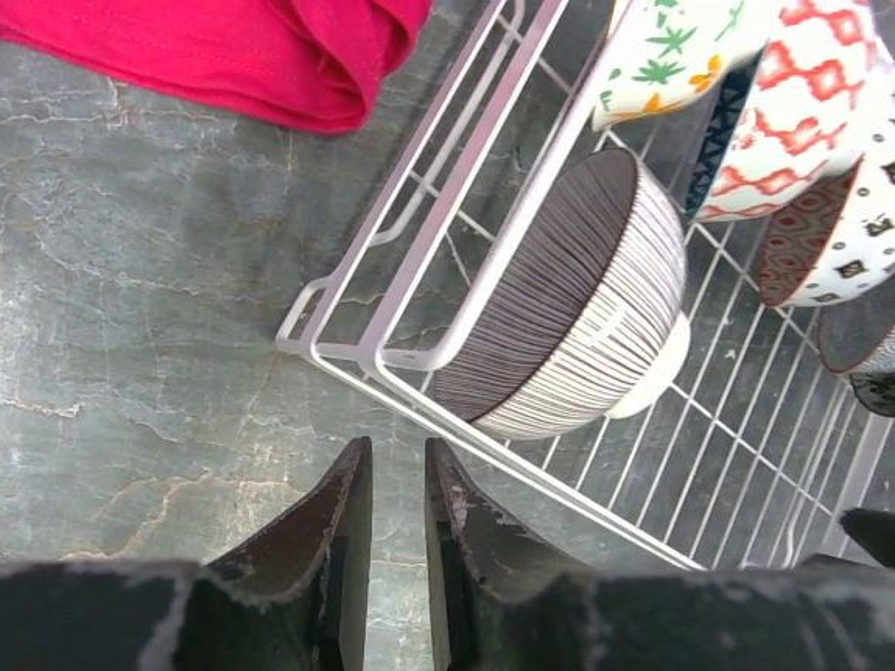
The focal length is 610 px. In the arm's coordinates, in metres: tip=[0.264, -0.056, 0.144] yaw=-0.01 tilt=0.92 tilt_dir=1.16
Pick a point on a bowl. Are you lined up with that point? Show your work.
Bowl: at (575, 326)
Spot straight below the gripper: (258, 400)
Gap right in the image ≈ 0.053 m
Gap up in the image ≈ 0.031 m
Image right, in the arm's axes = (cos(yaw), sin(yaw)) = (cos(-0.01), sin(-0.01)) = (1.000, -0.010)
Image up, in the arm's axes = (-sin(yaw), cos(yaw)) = (0.010, 1.000)
Move = gap right * image right + gap up * image up = 0.053 * (1.000, -0.010) + 0.031 * (0.010, 1.000) = (0.053, 0.030) m
New position = tip + move = (0.264, -0.056) + (0.053, 0.030) = (0.317, -0.026) m
Distance to move = sqrt(0.053^2 + 0.030^2) = 0.061 m
Lined up (within 0.02 m)? 0.061 >= 0.02, so no
